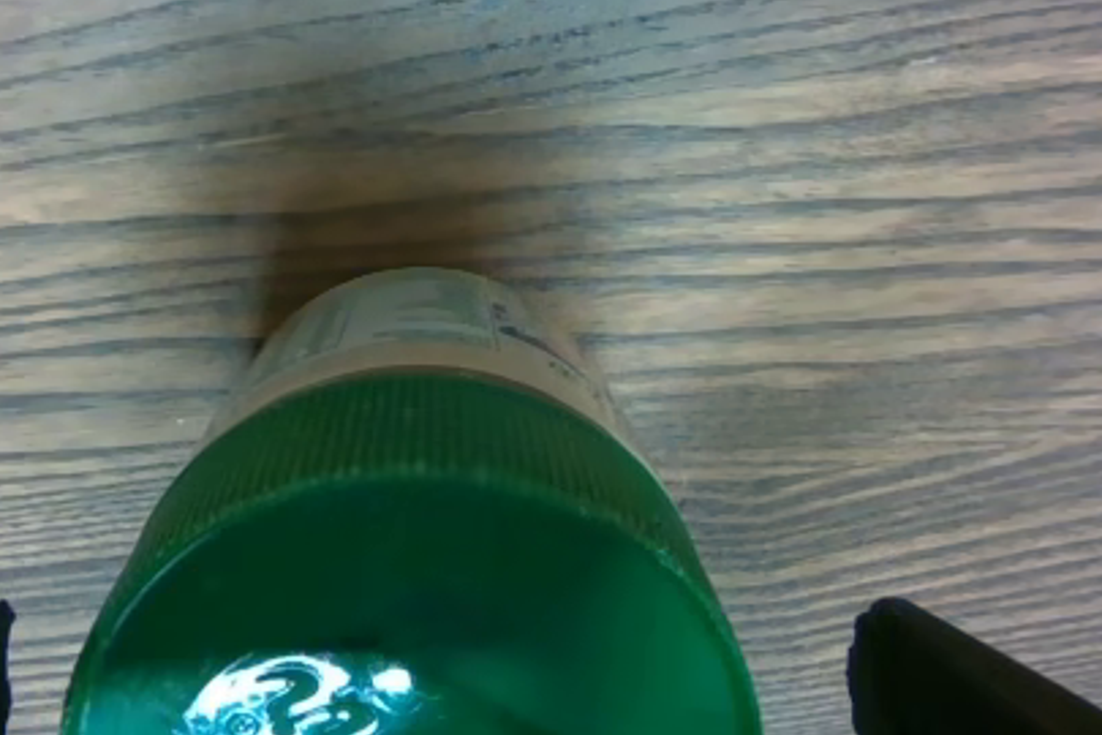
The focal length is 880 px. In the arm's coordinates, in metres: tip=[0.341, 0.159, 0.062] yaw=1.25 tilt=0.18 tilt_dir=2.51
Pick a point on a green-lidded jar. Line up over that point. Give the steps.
Green-lidded jar: pixel (414, 630)
Going straight down, the gripper lands at: (450, 640)
Offset right in the picture ~ -0.004 m
Offset up in the picture ~ 0.011 m
Picture right, in the arm's axes = (cos(yaw), sin(yaw)) = (cos(1.25), sin(1.25)) = (0.315, 0.949)
Picture up, in the arm's axes = (-sin(yaw), cos(yaw)) = (-0.949, 0.315)
Move = offset right * picture right + offset up * picture up = -0.004 * (0.315, 0.949) + 0.011 * (-0.949, 0.315) = (-0.012, 0.000) m
New position = tip + move = (0.341, 0.159) + (-0.012, 0.000) = (0.329, 0.159) m
Distance to move = sqrt((-0.012)**2 + 0.000**2) = 0.012 m
Lined up to begin with (within 0.02 m)? 0.012 < 0.02, so yes
